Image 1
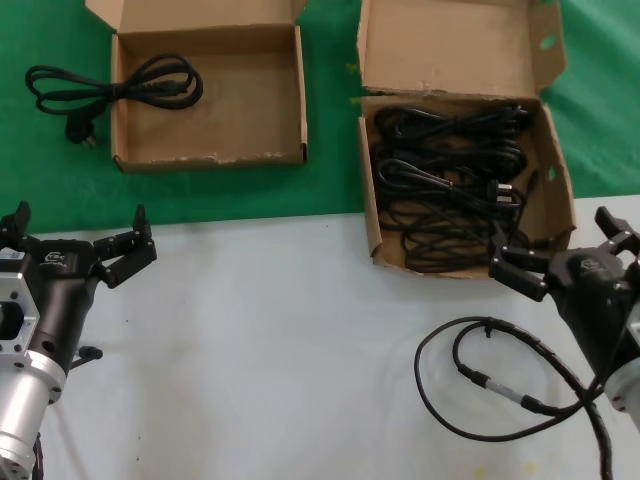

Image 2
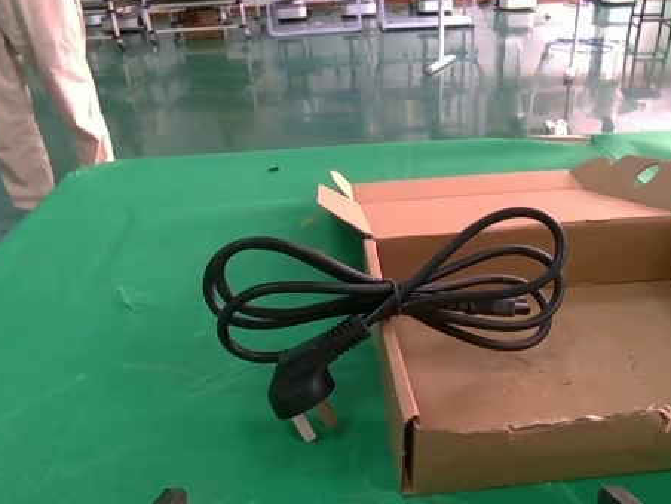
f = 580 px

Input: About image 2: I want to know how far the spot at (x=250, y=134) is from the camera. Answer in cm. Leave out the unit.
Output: 290
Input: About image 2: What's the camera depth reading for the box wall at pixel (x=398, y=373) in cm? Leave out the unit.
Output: 29
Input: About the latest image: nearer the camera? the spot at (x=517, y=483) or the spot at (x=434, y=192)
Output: spot at (x=517, y=483)
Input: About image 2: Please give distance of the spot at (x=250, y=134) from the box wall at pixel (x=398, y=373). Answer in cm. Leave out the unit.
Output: 273
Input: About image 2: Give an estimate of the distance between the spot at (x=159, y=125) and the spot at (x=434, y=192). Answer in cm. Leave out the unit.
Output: 281
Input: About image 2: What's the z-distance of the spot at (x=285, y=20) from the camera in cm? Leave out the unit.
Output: 510
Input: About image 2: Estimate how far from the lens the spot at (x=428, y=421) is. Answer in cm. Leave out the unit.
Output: 33
